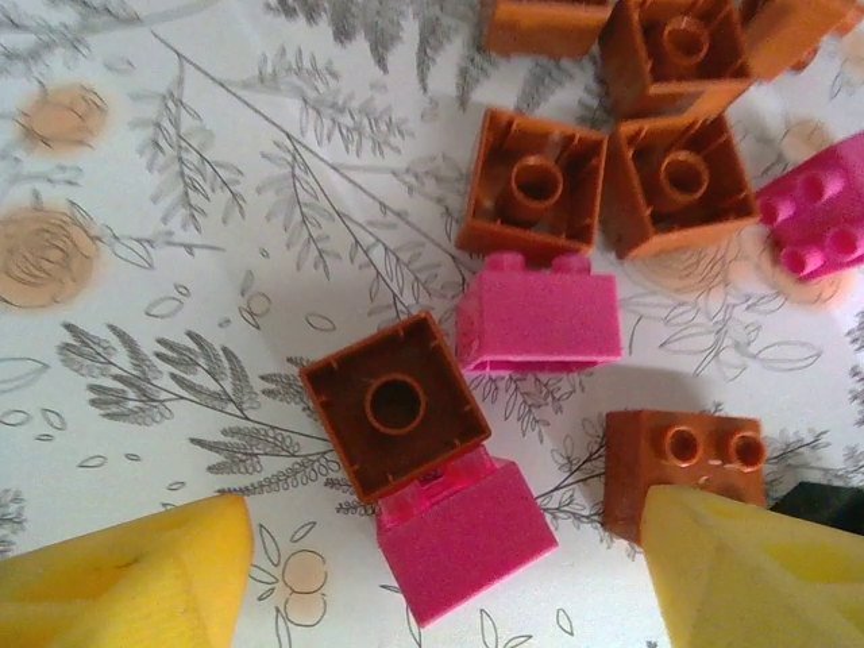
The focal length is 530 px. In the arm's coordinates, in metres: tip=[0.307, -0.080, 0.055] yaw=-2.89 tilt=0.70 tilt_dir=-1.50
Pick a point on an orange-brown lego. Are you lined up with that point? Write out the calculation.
Orange-brown lego: pixel (709, 452)
Spot straight below the gripper: (439, 511)
Offset right in the picture ≈ 0.065 m
Offset up in the picture ≈ 0.011 m
Picture right, in the arm's axes = (cos(yaw), sin(yaw)) = (cos(-2.89), sin(-2.89)) = (-0.969, -0.249)
Picture up, in the arm's axes = (-sin(yaw), cos(yaw)) = (0.249, -0.969)
Move = offset right × picture right + offset up × picture up = 0.065 × (-0.969, -0.249) + 0.011 × (0.249, -0.969) = (-0.060, -0.027) m
New position = tip + move = (0.307, -0.080) + (-0.060, -0.027) = (0.247, -0.107) m
Length of the move = √((-0.060)² + (-0.027)²) = 0.066 m
Lined up (within 0.02 m)? 0.066 ≥ 0.02, so no
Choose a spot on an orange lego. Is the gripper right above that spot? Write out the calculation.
Orange lego: pixel (532, 208)
Spot straight below the gripper: (439, 511)
Offset right in the picture ≈ 0.025 m
Offset up in the picture ≈ 0.070 m
Picture right, in the arm's axes = (cos(yaw), sin(yaw)) = (cos(-2.89), sin(-2.89)) = (-0.969, -0.249)
Picture up, in the arm's axes = (-sin(yaw), cos(yaw)) = (0.249, -0.969)
Move = offset right × picture right + offset up × picture up = 0.025 × (-0.969, -0.249) + 0.070 × (0.249, -0.969) = (-0.007, -0.074) m
New position = tip + move = (0.307, -0.080) + (-0.007, -0.074) = (0.300, -0.154) m
Length of the move = √((-0.007)² + (-0.074)²) = 0.074 m
Lined up (within 0.02 m)? 0.074 ≥ 0.02, so no
